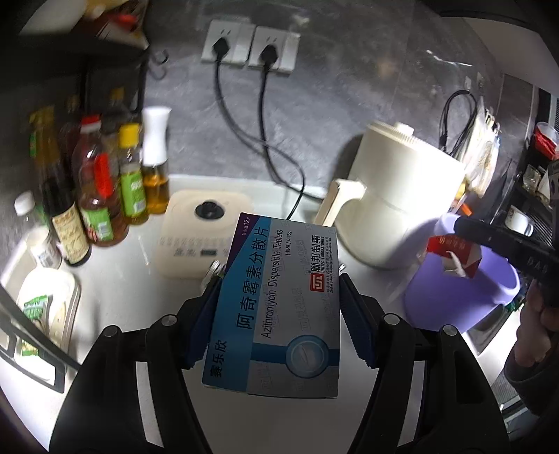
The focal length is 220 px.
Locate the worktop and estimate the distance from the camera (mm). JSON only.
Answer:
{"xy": [119, 279], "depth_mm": 247}

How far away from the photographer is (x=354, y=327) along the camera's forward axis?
84 millimetres

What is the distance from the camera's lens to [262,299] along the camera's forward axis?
101mm

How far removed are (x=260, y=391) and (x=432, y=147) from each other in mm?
368

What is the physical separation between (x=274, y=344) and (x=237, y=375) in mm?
22

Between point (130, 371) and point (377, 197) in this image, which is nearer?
point (130, 371)

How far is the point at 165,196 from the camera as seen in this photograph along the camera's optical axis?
387 mm

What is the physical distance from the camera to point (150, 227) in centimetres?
35.4

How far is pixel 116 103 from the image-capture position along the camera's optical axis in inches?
9.74

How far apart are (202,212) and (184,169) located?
0.425ft

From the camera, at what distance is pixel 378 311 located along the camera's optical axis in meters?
0.08

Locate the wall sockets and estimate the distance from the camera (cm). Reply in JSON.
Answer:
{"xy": [250, 47], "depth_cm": 29.5}

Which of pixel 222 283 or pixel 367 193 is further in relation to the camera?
pixel 367 193

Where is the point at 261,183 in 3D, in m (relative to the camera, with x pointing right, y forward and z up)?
(-0.039, 0.482, 0.094)

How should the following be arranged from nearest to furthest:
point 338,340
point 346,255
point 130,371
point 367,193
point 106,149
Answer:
point 130,371
point 338,340
point 106,149
point 367,193
point 346,255

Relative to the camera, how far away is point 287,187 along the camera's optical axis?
0.50m

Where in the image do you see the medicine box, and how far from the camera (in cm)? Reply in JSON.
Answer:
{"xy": [280, 304], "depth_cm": 10.1}

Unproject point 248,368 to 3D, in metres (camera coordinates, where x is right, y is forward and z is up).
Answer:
(-0.013, 0.078, -0.063)

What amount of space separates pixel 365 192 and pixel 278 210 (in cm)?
20.6

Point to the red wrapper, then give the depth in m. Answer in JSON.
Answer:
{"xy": [454, 251], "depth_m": 0.208}

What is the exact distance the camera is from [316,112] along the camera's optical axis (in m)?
0.41
